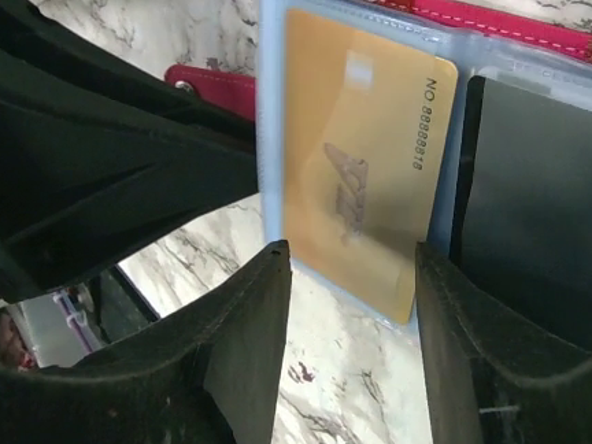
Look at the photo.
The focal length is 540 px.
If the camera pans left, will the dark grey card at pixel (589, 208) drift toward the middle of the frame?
no
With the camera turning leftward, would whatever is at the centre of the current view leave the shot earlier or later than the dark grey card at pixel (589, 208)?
later
